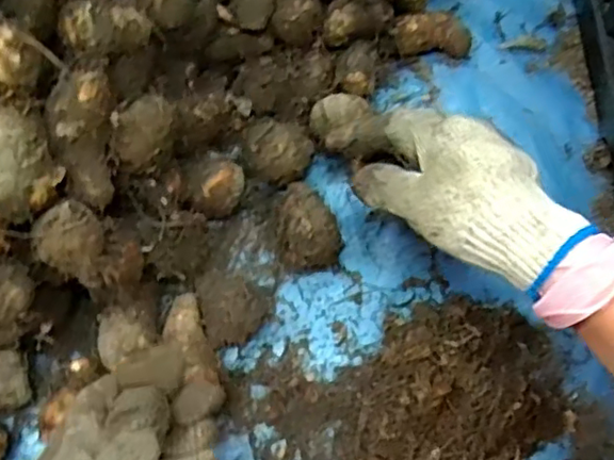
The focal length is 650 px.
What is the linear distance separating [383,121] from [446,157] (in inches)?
2.13

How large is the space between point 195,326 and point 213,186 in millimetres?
99

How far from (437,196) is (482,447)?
17.7 centimetres

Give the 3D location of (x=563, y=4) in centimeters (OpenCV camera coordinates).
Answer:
(21.6, -19.0, 55.1)

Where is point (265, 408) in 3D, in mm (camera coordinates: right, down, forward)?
(-28, 122, 448)

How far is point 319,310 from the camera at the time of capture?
478 millimetres

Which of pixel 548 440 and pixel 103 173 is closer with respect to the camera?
pixel 103 173

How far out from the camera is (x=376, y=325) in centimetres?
47.1

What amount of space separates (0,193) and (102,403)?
0.423 feet

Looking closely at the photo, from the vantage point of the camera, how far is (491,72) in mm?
534

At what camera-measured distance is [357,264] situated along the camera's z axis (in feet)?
1.601

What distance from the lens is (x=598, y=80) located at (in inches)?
20.15

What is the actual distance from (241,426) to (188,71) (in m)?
0.257

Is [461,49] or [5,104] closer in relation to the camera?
[5,104]

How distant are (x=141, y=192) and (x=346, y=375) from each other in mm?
189

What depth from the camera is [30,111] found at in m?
0.372

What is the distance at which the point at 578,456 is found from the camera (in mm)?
439

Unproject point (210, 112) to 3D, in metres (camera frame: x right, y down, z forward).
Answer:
(-0.068, -0.083, 0.463)

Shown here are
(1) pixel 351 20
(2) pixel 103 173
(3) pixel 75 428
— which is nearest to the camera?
(3) pixel 75 428

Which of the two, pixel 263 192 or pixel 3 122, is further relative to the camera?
pixel 263 192

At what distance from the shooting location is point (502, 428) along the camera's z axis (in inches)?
16.85

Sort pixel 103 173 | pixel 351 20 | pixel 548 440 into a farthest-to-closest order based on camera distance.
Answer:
1. pixel 351 20
2. pixel 548 440
3. pixel 103 173

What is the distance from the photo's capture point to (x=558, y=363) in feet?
1.511
